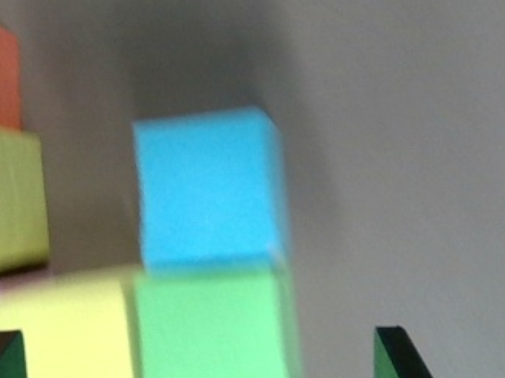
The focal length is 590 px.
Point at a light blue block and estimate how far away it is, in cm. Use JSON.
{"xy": [211, 178], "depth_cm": 24.4}
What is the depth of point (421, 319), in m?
0.287
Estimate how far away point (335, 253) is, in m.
0.297
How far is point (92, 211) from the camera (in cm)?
31.8
